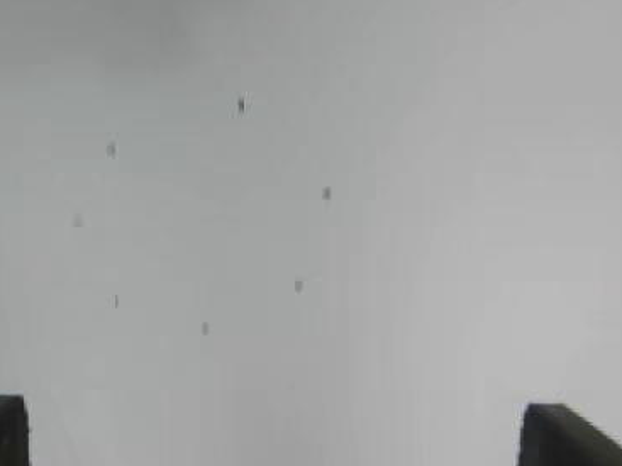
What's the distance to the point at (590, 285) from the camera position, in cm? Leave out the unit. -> 31.2
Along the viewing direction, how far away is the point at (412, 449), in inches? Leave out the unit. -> 12.7
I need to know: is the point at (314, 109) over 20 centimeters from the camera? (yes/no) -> yes
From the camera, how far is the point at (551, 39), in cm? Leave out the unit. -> 29.5
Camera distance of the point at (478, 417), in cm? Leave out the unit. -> 32.1
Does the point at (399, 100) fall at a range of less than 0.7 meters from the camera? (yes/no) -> yes
